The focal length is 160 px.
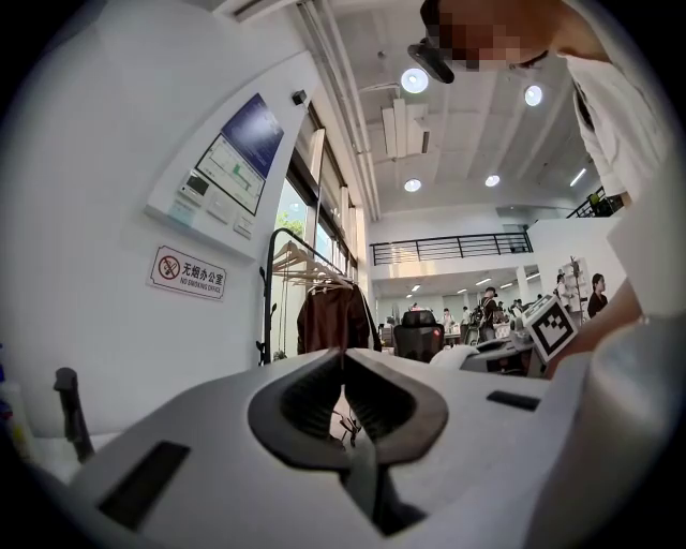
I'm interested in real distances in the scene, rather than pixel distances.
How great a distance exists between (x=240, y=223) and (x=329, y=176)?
11.172 feet

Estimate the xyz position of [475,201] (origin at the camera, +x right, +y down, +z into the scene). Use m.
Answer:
(4.879, -2.485, 4.498)

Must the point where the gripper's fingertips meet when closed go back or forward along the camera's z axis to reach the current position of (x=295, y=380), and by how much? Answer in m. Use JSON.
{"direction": "back", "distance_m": 0.045}

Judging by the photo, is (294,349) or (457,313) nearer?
(294,349)

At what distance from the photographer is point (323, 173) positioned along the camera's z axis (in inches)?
118.22

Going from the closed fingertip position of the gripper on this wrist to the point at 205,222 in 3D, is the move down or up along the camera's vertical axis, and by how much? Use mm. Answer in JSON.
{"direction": "up", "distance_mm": 201}

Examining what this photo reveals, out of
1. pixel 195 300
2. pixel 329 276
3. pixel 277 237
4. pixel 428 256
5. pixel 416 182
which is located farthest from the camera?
pixel 428 256

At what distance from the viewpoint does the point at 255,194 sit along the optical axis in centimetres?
62.0

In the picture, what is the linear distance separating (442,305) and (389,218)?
3.726 metres

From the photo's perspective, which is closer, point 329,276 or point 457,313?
point 329,276

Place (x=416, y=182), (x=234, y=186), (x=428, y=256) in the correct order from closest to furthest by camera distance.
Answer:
(x=234, y=186), (x=416, y=182), (x=428, y=256)

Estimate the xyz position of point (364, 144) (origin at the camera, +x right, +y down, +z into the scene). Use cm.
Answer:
(61.5, -295.0, 318.6)

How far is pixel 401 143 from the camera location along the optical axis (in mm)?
3379

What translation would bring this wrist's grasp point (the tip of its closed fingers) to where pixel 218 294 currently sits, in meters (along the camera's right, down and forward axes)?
(-0.423, 0.029, 0.370)

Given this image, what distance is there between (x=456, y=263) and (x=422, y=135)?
12.510 feet

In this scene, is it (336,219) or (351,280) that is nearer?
(351,280)

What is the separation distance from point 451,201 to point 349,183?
148.15 inches

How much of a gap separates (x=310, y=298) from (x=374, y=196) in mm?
4526

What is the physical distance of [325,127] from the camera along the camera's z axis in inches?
101.89

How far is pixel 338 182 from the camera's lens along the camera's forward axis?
3.886 metres

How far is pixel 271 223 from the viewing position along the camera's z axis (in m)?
0.729

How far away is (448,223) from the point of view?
4.857 metres

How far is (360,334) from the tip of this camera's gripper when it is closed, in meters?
1.016

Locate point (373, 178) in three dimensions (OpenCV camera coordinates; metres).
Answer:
(0.969, -2.557, 4.083)

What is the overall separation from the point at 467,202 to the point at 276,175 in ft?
21.396

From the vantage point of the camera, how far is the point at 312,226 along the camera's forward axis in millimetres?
1856

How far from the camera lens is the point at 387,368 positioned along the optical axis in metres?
0.074
